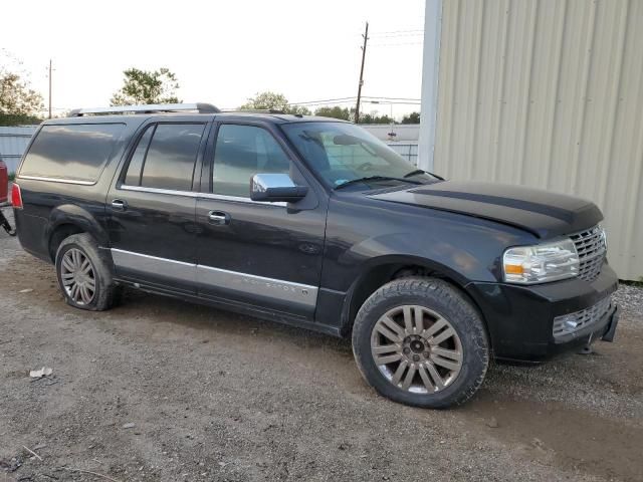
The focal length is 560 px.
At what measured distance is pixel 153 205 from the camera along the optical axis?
4531mm

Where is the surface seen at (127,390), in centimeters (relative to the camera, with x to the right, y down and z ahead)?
(-128, 99, 368)

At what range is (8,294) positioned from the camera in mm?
5926

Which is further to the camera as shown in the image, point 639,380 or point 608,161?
point 608,161

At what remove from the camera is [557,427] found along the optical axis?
3273mm

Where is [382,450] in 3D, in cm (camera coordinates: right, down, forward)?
(33, 112, 299)

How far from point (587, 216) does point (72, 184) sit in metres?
4.29

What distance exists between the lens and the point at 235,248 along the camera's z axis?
13.5ft

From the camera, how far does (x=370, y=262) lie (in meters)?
3.53

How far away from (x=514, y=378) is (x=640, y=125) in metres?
3.80

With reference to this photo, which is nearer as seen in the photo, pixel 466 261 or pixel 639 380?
pixel 466 261

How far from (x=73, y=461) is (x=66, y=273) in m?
2.82

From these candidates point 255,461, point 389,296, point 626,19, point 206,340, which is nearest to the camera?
point 255,461

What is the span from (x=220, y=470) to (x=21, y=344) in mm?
2558

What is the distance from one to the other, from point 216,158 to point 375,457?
2487mm

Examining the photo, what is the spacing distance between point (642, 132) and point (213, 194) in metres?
4.83

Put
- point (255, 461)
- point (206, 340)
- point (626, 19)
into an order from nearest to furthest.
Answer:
point (255, 461) < point (206, 340) < point (626, 19)

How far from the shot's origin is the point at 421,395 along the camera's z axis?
3.44m

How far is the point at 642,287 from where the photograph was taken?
6.23 metres

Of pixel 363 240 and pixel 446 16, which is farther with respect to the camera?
pixel 446 16

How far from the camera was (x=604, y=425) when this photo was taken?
330 centimetres

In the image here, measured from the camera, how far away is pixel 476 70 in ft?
22.3

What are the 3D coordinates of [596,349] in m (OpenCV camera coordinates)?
(2.20, 0.87, 4.45)
